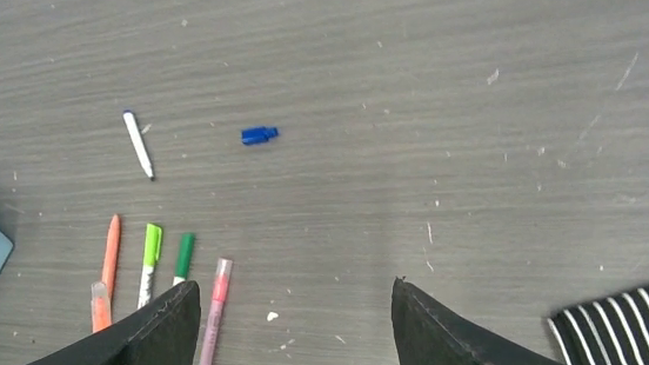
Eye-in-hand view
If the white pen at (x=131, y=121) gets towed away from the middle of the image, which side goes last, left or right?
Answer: Right
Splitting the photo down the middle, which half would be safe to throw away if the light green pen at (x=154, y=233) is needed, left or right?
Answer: Right
